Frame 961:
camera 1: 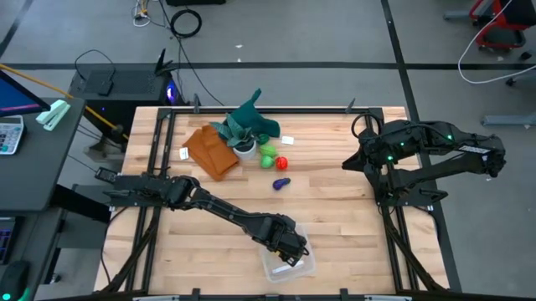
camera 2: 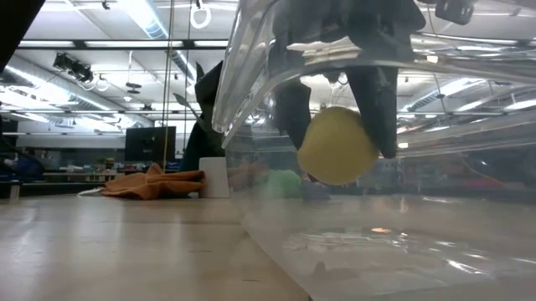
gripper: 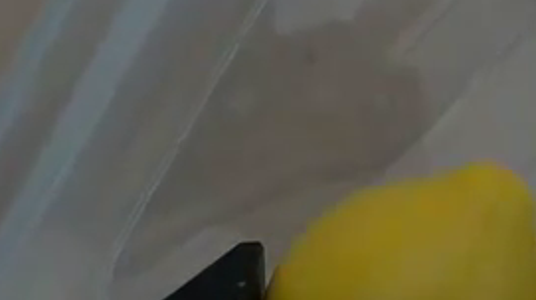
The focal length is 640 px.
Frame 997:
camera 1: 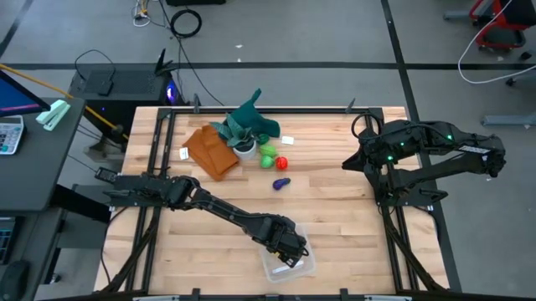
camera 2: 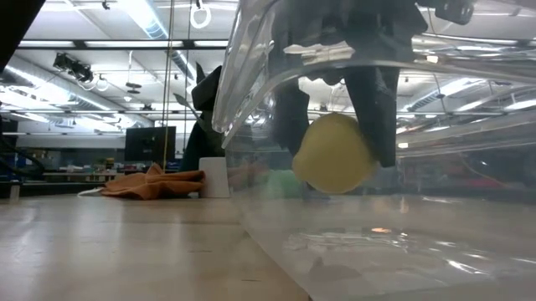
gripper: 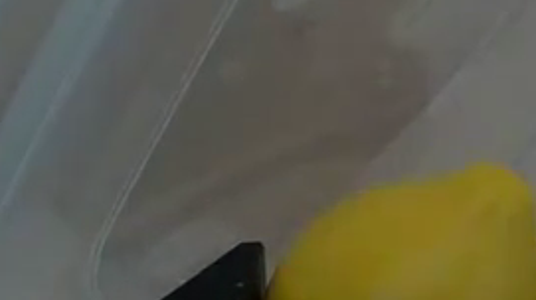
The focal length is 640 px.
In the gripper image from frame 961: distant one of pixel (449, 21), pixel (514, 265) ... Pixel (449, 21).
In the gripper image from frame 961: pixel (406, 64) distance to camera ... 5.5in.
